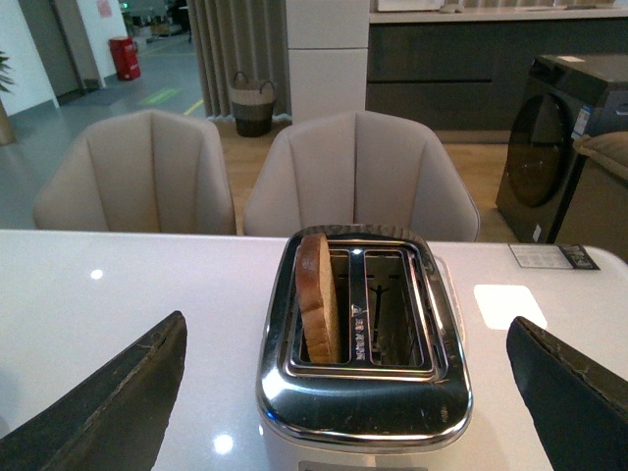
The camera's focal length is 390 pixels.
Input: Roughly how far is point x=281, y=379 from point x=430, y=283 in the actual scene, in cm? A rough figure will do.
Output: About 16cm.
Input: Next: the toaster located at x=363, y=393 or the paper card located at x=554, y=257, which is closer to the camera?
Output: The toaster.
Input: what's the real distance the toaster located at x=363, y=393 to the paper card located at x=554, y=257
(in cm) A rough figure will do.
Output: About 59cm.
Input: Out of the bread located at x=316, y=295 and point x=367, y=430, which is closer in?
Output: Point x=367, y=430.
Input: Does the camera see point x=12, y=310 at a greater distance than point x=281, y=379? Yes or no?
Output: Yes.
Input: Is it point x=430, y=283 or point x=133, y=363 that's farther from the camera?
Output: Point x=430, y=283.
